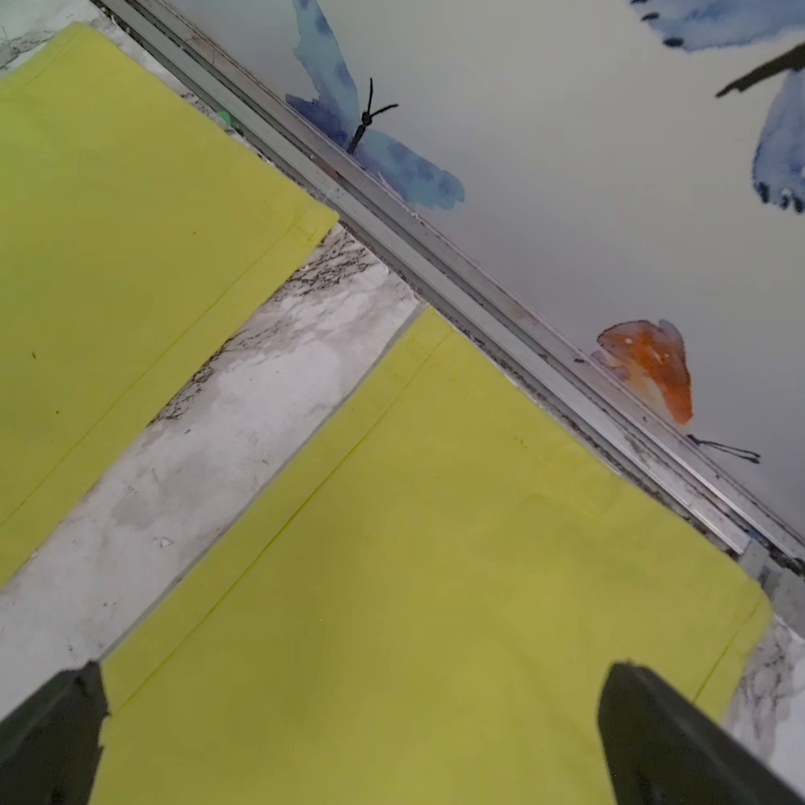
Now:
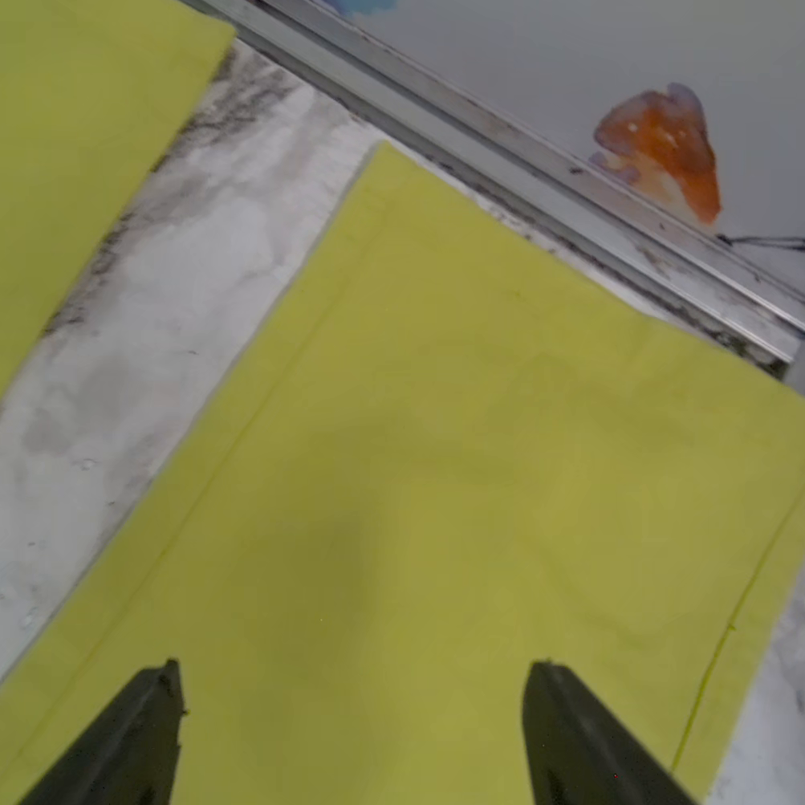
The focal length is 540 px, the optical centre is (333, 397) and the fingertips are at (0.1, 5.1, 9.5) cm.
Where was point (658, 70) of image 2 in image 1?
[657, 302]
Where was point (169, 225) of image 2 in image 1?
[260, 353]
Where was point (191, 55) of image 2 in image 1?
[301, 228]
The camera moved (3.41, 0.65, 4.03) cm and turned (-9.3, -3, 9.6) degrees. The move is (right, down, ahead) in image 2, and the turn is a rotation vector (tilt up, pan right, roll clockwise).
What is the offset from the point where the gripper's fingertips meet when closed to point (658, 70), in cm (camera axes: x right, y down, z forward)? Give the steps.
Match in image 1: (657, 302)
Lens distortion: small, but non-square pixels can throw off triangulation
Estimated depth: about 19.8 cm
Right of the camera: about 11.9 cm
Down from the camera: about -11.2 cm
Offset = (right, down, depth) - fingertips = (11.9, -11.2, 19.8) - (0.1, 5.1, 9.5) = (11.8, -16.3, 10.3) cm
Is that point where the fingertips would close? no
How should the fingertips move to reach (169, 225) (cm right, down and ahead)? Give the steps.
Match in image 1: (260, 353)
Lens distortion: small
With the camera's turn undone = (260, 353) rotated by (9.3, 3, -9.6) degrees = (273, 275)
Parallax in x = 273 - 169 = 104 px
Pixels from centre = 273 - 333 = -60 px
Depth = (focal length * move right - pixels from centre * move ahead) / parallax = (540 * 3.41 - (-60) * 4.03) / 104 = (1841.4 - (-241.8)) / 104 = 2083.2 / 104 = 20.0 cm
Right of the camera: about -6.1 cm
Down from the camera: about -6.0 cm
Offset = (right, down, depth) - fingertips = (-6.1, -6.0, 20.0) - (0.1, 5.1, 9.5) = (-6.2, -11.1, 10.5) cm
Is that point where the fingertips would close? no
